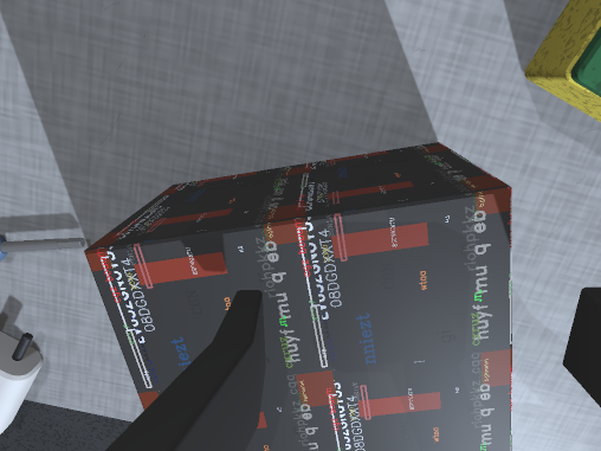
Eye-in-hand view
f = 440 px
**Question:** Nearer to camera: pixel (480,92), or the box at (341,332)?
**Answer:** the box at (341,332)

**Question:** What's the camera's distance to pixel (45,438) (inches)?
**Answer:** ~9.4 in

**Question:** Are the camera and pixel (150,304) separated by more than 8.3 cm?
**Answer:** yep

